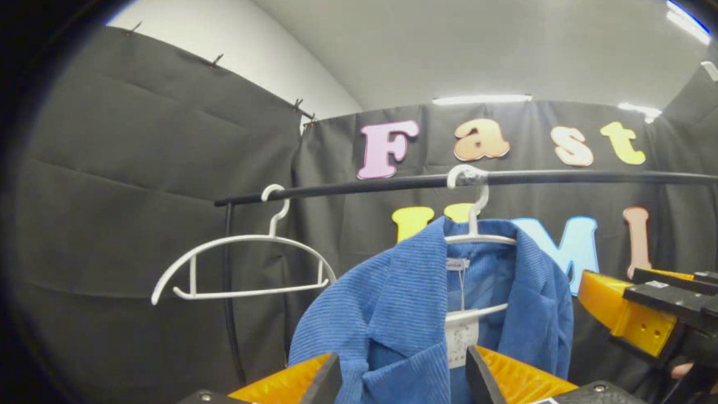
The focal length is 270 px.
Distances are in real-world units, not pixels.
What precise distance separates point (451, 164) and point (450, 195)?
0.16 m

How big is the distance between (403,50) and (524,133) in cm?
189.0

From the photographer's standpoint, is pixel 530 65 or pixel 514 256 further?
pixel 530 65

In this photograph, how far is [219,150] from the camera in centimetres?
100.8

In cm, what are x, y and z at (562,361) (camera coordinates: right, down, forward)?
(30.1, 27.1, 22.8)

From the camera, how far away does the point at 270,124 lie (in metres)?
1.29

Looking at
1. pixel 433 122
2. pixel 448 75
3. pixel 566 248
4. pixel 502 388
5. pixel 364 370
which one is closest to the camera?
pixel 502 388

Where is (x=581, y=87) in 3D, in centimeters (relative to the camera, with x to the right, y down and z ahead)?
(226.2, -149.2, 173.6)

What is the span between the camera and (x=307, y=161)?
4.303 ft

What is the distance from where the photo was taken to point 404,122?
3.941ft

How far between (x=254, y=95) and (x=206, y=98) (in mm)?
308

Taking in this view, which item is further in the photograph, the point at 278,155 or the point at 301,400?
the point at 278,155

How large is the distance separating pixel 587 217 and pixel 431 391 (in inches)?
31.44

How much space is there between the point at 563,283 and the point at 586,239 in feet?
1.58

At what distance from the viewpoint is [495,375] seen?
0.09 metres

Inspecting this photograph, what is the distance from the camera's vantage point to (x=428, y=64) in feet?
7.51

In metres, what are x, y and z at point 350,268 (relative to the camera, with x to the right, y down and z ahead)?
(-0.040, 0.300, 1.010)

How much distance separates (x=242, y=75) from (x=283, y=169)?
0.67m

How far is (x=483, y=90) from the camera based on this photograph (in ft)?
8.08

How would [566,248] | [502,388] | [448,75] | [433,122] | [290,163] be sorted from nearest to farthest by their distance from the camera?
[502,388] < [566,248] < [433,122] < [290,163] < [448,75]

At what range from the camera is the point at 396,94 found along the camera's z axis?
291.7cm

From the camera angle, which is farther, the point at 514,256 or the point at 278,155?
the point at 278,155

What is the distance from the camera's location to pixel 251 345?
0.85 metres
